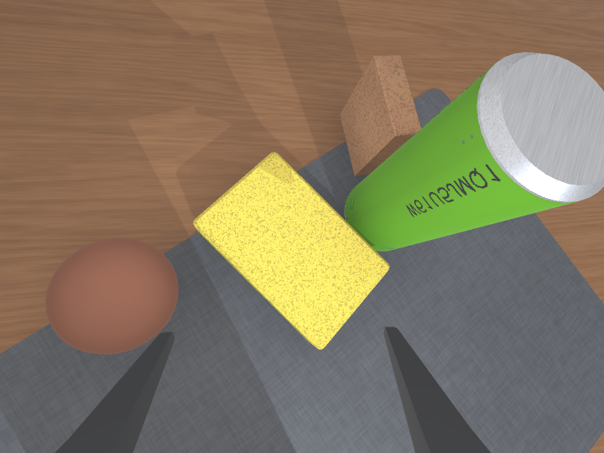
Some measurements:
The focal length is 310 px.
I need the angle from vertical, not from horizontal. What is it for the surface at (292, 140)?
around 90 degrees

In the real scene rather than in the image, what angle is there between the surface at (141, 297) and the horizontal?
around 36 degrees

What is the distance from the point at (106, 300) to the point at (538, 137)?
around 16.8 cm

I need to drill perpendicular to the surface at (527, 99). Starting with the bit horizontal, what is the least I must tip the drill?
around 90 degrees

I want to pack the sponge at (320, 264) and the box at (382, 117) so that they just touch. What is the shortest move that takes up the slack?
around 4.1 cm

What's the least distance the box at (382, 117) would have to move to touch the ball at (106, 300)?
around 13.5 cm

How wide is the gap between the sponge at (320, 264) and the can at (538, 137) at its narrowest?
around 0.5 cm

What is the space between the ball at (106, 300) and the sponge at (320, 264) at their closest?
around 2.2 cm

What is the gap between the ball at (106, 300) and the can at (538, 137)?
around 11.1 cm

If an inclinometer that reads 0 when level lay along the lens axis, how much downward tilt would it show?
around 74 degrees

